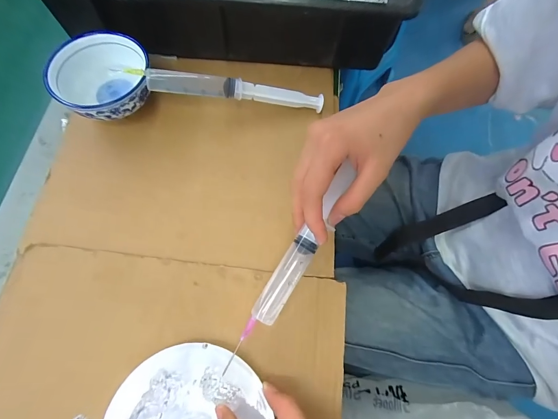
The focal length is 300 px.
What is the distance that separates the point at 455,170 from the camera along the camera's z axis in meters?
0.432

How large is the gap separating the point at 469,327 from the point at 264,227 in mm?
282

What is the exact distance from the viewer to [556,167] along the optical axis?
247 millimetres

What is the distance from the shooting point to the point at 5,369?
0.253 metres

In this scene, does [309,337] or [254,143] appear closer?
[309,337]

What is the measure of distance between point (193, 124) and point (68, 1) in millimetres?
176

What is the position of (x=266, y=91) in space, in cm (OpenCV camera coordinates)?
(-1.4, -13.1, 32.6)

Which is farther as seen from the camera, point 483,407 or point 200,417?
point 483,407

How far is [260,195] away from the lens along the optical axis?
1.060 ft

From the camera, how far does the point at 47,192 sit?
12.22 inches

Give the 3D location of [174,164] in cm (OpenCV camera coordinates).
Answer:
(-11.5, -5.0, 32.8)

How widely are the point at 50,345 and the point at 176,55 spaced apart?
0.340 m

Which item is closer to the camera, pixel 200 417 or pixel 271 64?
pixel 200 417

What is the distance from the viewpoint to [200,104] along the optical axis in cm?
34.3

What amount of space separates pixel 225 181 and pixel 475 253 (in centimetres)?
31.8

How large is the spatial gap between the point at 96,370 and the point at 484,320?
1.327 ft

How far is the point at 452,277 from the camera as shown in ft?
1.245

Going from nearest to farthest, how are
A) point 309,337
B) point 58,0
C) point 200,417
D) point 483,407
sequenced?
point 200,417 → point 309,337 → point 58,0 → point 483,407

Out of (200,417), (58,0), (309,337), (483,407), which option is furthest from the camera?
(483,407)

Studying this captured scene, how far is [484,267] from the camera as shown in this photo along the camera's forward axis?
1.170 ft

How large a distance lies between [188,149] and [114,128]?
0.298 ft

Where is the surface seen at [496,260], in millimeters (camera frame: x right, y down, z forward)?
(248, 58, 343)

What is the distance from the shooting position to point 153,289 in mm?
279
